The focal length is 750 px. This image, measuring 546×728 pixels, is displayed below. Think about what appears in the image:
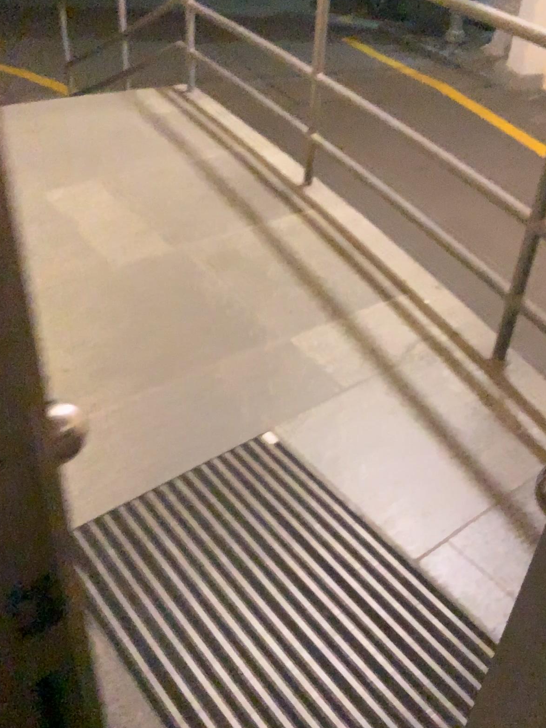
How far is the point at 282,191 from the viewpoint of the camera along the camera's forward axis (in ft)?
10.6

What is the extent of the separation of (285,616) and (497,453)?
0.77 metres

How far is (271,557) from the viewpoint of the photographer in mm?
1707

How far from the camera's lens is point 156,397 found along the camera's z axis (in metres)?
2.11

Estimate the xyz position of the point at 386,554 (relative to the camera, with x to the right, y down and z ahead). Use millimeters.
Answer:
(259, 433, 1732)

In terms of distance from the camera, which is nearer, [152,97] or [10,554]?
[10,554]

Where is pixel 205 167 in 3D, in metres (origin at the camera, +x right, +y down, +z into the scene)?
(-0.31, -0.91, 3.41)

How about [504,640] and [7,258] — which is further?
[504,640]

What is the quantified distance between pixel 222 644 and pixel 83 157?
2567 mm

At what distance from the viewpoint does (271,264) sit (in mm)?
2734

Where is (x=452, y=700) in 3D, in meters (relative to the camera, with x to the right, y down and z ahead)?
(0.34, 0.64, 1.45)

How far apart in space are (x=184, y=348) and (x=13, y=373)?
1992 millimetres

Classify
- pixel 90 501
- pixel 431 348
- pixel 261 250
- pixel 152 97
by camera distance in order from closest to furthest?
pixel 90 501 → pixel 431 348 → pixel 261 250 → pixel 152 97

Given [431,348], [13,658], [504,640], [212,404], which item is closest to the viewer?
[13,658]

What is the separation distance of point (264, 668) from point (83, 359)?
42.9 inches

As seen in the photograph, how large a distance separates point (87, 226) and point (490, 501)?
185cm

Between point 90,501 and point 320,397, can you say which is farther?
point 320,397

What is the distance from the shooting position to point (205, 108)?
3.99 m

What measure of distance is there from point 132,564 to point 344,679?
51 cm

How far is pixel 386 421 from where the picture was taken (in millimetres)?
2081

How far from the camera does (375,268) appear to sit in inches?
108

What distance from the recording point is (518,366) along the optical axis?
2348 mm

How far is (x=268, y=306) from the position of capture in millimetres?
2514
